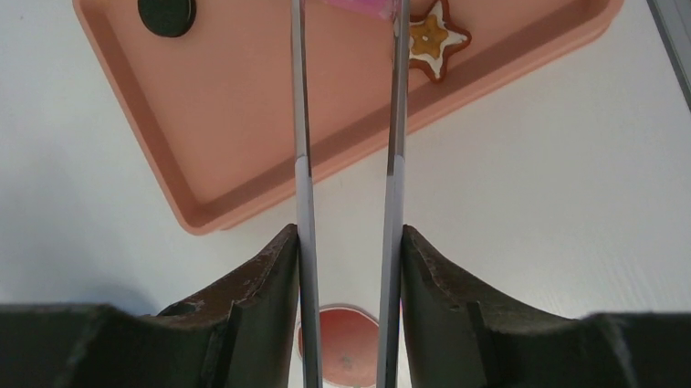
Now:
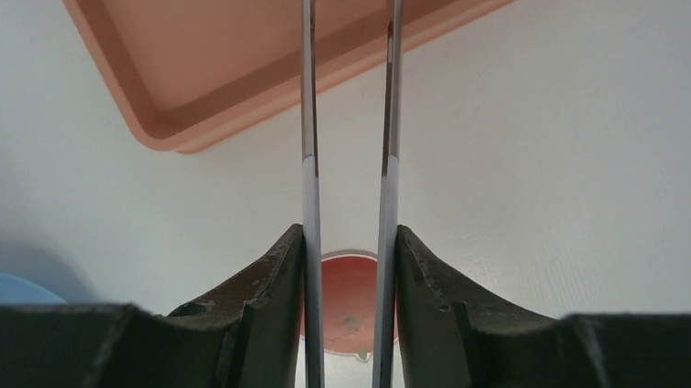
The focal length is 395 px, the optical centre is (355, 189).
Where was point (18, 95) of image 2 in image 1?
[121, 188]
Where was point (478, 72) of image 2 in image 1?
[432, 165]
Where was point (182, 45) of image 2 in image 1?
[212, 157]
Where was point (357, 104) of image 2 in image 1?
[338, 192]
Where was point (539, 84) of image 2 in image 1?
[484, 174]
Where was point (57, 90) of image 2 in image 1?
[142, 185]
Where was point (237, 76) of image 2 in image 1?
[248, 177]
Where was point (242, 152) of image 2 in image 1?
[259, 228]
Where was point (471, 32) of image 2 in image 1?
[422, 134]
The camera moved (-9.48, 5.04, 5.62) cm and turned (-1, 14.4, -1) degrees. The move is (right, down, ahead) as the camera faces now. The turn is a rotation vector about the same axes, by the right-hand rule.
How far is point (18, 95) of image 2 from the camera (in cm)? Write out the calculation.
Same point in image 1: (121, 188)
Lens distortion: small
Without the rotation = (121, 188) rotated by (1, -14.4, 1) degrees = (-41, 174)
Shift in y = 174 - 95 = 79 px
Pixels from centre = 174 - 189 = -15 px
Depth = (focal length * move down - pixels from centre * move ahead) / shift = (395 * 5.04 - (-15) * 5.62) / 79 = (1990.8 - (-84.3)) / 79 = 2075.1 / 79 = 26.3 cm
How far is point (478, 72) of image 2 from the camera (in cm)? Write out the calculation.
Same point in image 1: (432, 165)
Lens distortion: small
Without the rotation = (432, 165) rotated by (1, -14.4, 1) degrees = (332, 159)
Shift in x = 332 - 478 = -146 px
Pixels from centre = 332 - 355 = -23 px
Depth = (focal length * move right - pixels from centre * move ahead) / shift = (395 * (-9.48) - (-23) * 5.62) / (-146) = (-3744.6 - (-129.26)) / (-146) = -3615.34 / (-146) = 24.8 cm
